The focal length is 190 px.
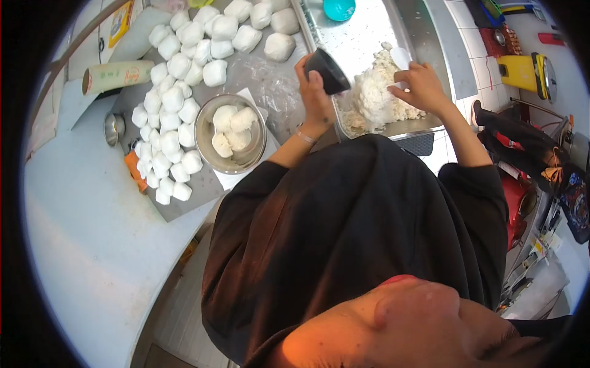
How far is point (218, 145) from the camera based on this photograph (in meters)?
0.498

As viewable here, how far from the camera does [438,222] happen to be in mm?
171

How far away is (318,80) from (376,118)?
0.562ft

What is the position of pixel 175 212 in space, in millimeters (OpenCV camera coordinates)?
(-653, 139, 693)

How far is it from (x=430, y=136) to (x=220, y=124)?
0.953 m

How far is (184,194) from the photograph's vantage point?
24.62 inches

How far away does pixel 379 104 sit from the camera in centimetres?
34.4

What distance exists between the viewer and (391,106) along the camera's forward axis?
469 millimetres

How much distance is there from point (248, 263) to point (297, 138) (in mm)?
231

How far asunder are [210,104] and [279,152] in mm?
322

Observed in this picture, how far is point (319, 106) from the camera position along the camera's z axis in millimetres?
285

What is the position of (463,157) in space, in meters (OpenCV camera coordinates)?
(0.278, -0.048, 0.274)

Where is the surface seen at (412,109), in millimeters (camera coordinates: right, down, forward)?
(270, -205, 449)

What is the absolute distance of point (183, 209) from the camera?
0.680 m

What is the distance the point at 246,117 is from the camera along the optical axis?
1.483 ft

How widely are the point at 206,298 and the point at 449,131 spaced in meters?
0.454

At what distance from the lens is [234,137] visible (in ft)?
1.702
